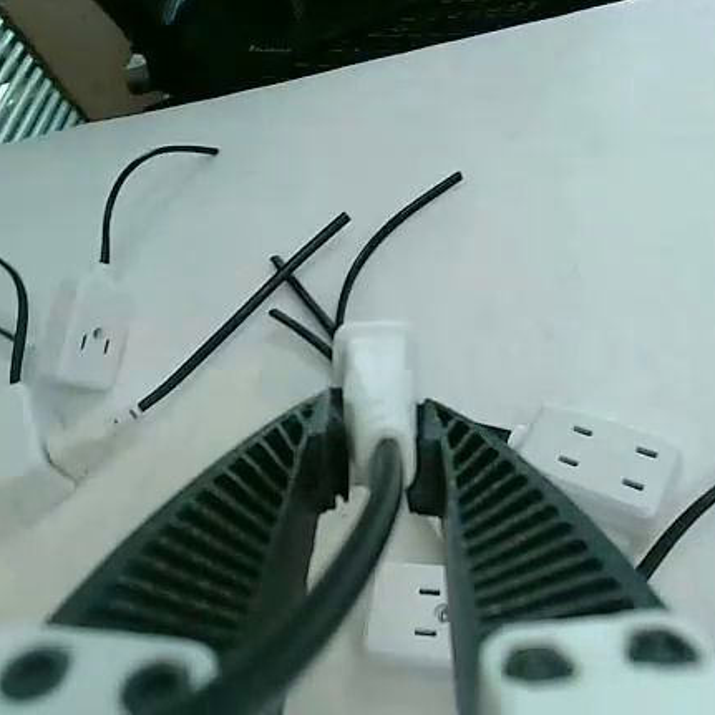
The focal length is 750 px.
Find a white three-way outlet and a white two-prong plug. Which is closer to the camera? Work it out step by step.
White three-way outlet: at (598, 457), depth ≈ 24.2 cm
White two-prong plug: at (374, 384), depth ≈ 13.4 cm
Comparison: 13.4 < 24.2
Closer to the camera: white two-prong plug
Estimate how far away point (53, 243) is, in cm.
41.7
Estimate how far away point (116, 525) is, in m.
0.299
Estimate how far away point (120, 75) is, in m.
1.098
